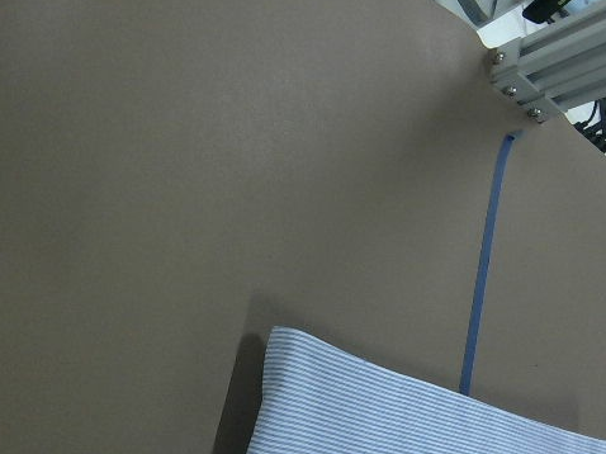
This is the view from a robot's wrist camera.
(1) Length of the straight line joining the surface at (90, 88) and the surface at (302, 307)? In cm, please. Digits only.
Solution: 15.6
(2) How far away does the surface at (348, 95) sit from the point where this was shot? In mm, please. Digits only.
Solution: 375
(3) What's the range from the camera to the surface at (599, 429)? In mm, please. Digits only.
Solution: 475
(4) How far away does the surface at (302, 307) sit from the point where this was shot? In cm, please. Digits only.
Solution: 32.5
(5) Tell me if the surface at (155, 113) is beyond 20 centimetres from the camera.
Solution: yes
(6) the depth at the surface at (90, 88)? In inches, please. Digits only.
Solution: 10.8
